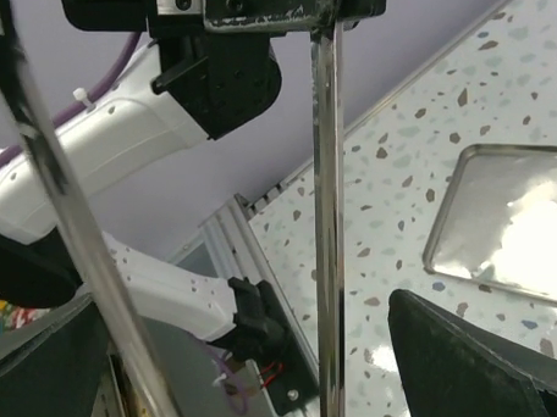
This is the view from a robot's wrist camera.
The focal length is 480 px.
Question: Give me the depth of point (455, 254). [m]
Answer: 0.608 metres

Question: Give me the depth of point (309, 193). [m]
Answer: 0.788 metres

Question: Give me the depth of point (520, 200). [m]
Answer: 0.595 metres

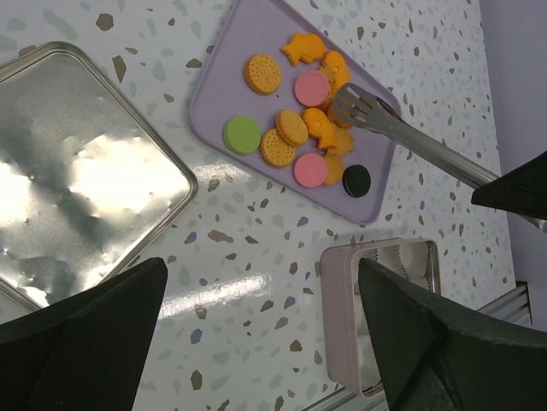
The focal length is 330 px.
Question: Give me the depth of point (274, 14). [m]
Answer: 0.426 metres

Question: Give me the depth of point (344, 145). [m]
Answer: 0.447 metres

Question: Give me the depth of point (61, 390). [m]
Answer: 0.076 metres

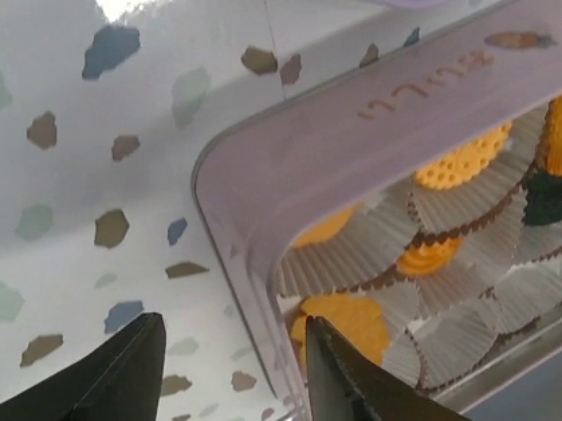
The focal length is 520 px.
Question: Give me the depth of point (480, 278). [m]
Answer: 0.261 metres

Question: Give me the depth of point (470, 121). [m]
Answer: 0.156 metres

Question: Give me the depth of point (89, 66). [m]
Answer: 0.146 metres

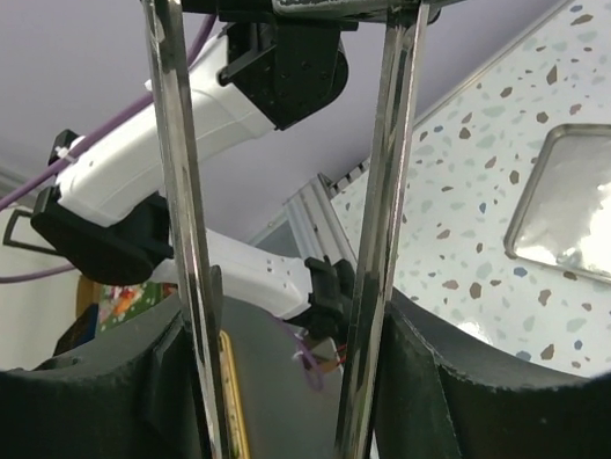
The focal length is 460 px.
Question: Give me the depth of point (564, 115). [m]
Answer: 0.595 metres

Question: Give me the depth of point (499, 361). [m]
Answer: 0.073 metres

Question: Give me the depth of point (523, 199). [m]
Answer: 0.585 metres

